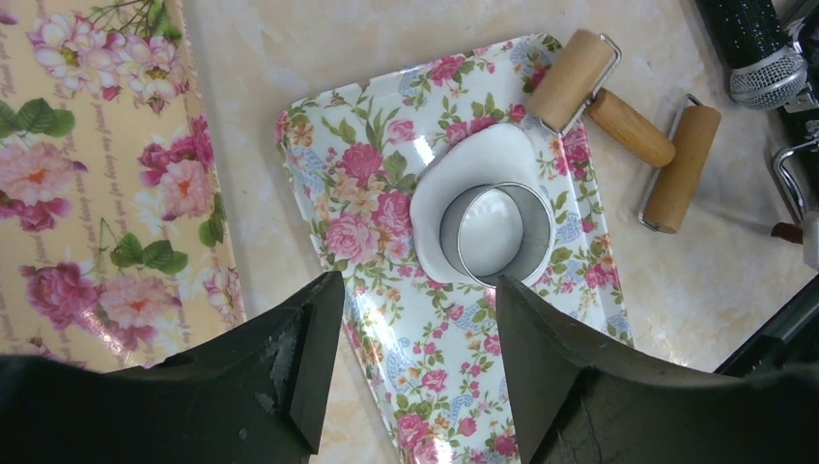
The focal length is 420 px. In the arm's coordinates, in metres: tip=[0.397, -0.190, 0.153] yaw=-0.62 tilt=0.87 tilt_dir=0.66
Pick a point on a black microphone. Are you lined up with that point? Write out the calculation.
Black microphone: pixel (769, 68)
Where the gripper would land, going straight down: (350, 252)
Error right in the image ≈ 0.339 m
Error up in the image ≈ 0.146 m
Image right, in the arm's axes = (cos(yaw), sin(yaw)) = (cos(-0.62), sin(-0.62)) = (0.814, -0.581)
Image up, in the arm's axes = (-sin(yaw), cos(yaw)) = (0.581, 0.814)
Move = error right · image right + error up · image up = 0.339 · (0.814, -0.581) + 0.146 · (0.581, 0.814) = (0.361, -0.078) m
Goal = tip + move = (0.397, -0.190) + (0.361, -0.078) = (0.758, -0.268) m
Distance to move = √(0.361² + (-0.078)²) = 0.369 m
Lined up (within 0.02 m)? 0.369 ≥ 0.02, so no
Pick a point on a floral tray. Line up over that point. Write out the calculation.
Floral tray: pixel (362, 134)
Where the gripper would land, going straight down: (350, 252)
Error right in the image ≈ 0.007 m
Error up in the image ≈ 0.076 m
Image right, in the arm's axes = (cos(yaw), sin(yaw)) = (cos(-0.62), sin(-0.62)) = (0.814, -0.581)
Image up, in the arm's axes = (-sin(yaw), cos(yaw)) = (0.581, 0.814)
Move = error right · image right + error up · image up = 0.007 · (0.814, -0.581) + 0.076 · (0.581, 0.814) = (0.050, 0.058) m
Goal = tip + move = (0.397, -0.190) + (0.050, 0.058) = (0.447, -0.132) m
Distance to move = √(0.050² + 0.058²) = 0.077 m
Already lined up (within 0.02 m)? 0.077 ≥ 0.02, so no
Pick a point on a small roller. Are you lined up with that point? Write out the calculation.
Small roller: pixel (570, 91)
Where the gripper would land, going straight down: (350, 252)
Error right in the image ≈ 0.144 m
Error up in the image ≈ 0.109 m
Image right, in the arm's axes = (cos(yaw), sin(yaw)) = (cos(-0.62), sin(-0.62)) = (0.814, -0.581)
Image up, in the arm's axes = (-sin(yaw), cos(yaw)) = (0.581, 0.814)
Move = error right · image right + error up · image up = 0.144 · (0.814, -0.581) + 0.109 · (0.581, 0.814) = (0.181, 0.005) m
Goal = tip + move = (0.397, -0.190) + (0.181, 0.005) = (0.578, -0.185) m
Distance to move = √(0.181² + 0.005²) = 0.181 m
Lined up (within 0.02 m)? 0.181 ≥ 0.02, so no
